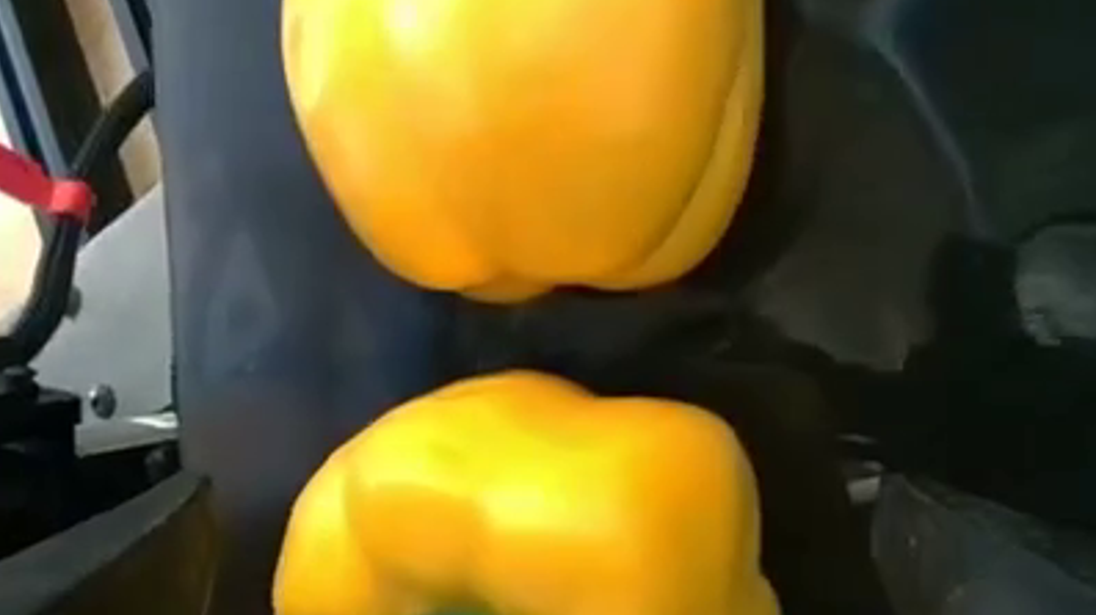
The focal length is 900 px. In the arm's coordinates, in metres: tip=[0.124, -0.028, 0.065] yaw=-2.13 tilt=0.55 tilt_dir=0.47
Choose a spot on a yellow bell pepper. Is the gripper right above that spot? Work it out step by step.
Yellow bell pepper: at (531, 610)
Spot straight below the gripper: (551, 512)
Offset right in the image ≈ -0.002 m
Offset up in the image ≈ -0.013 m
Image right, in the arm's axes = (cos(yaw), sin(yaw)) = (cos(-2.13), sin(-2.13)) = (-0.531, -0.848)
Image up, in the arm's axes = (-sin(yaw), cos(yaw)) = (0.848, -0.531)
Move = offset right × image right + offset up × image up = -0.002 × (-0.531, -0.848) + (-0.013) × (0.848, -0.531) = (-0.010, 0.009) m
New position = tip + move = (0.124, -0.028) + (-0.010, 0.009) = (0.114, -0.019) m
Distance to move = √((-0.010)² + 0.009²) = 0.013 m
Lined up (within 0.02 m)? 0.013 < 0.02, so yes
